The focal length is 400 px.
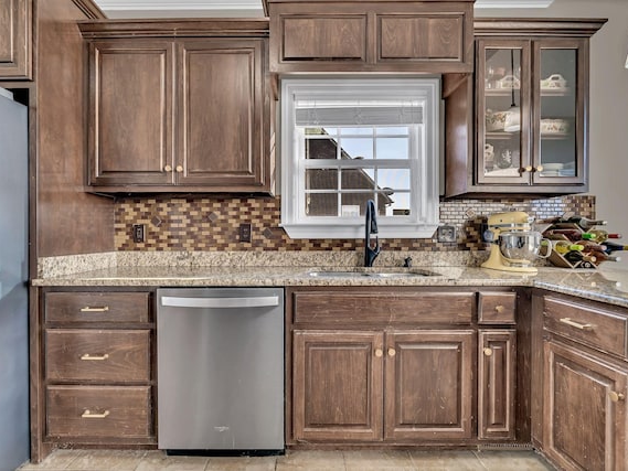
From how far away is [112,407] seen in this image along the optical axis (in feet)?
6.04

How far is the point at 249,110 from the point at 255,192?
0.44 metres

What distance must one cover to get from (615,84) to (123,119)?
2.97 m

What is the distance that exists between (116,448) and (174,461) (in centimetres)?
29

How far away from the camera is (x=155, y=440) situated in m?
1.86

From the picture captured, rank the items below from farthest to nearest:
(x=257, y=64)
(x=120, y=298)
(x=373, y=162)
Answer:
(x=373, y=162) → (x=257, y=64) → (x=120, y=298)

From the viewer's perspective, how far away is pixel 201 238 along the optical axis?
98.0 inches

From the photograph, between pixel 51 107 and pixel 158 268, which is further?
pixel 158 268

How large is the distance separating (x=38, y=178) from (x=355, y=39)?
1.65m

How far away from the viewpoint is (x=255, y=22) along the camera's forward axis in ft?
6.99

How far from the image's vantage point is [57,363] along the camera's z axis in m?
1.83

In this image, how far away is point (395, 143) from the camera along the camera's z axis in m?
2.58

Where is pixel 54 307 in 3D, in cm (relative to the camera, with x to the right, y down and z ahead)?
(-119, 33, 183)

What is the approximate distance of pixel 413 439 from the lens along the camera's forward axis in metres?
1.88

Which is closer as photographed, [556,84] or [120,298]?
[120,298]

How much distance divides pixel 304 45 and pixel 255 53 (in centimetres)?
30

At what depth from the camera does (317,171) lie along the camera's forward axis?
2592mm

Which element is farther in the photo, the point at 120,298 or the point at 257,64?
the point at 257,64

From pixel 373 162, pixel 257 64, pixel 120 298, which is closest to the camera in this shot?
pixel 120 298

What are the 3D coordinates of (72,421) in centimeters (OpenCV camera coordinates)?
(-111, 86, 183)

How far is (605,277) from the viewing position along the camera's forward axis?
1.91 metres

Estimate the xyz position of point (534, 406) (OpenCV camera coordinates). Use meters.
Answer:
(0.98, 0.76, 1.81)

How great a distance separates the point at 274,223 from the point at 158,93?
976 mm
